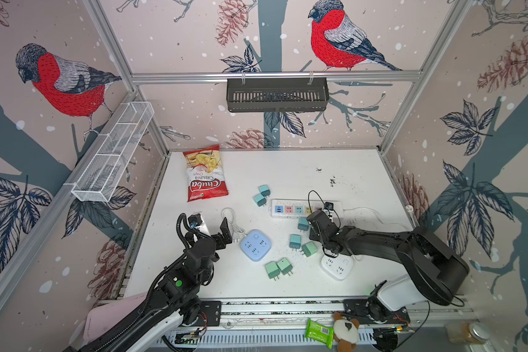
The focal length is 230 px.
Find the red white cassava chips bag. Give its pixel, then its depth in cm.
(206, 179), 106.3 cm
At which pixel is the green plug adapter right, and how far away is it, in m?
(285, 267), 0.820 m
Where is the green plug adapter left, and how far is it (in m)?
(271, 267), 0.835 m
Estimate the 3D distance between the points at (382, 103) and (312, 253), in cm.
75.6
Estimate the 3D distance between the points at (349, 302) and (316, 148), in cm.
76.0
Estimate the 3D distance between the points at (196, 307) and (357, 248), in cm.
48.3
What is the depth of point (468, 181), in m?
0.728
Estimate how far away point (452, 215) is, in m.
0.804
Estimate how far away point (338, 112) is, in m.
1.109
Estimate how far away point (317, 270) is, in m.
0.837
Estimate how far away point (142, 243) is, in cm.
91.3
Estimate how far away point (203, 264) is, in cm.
58.9
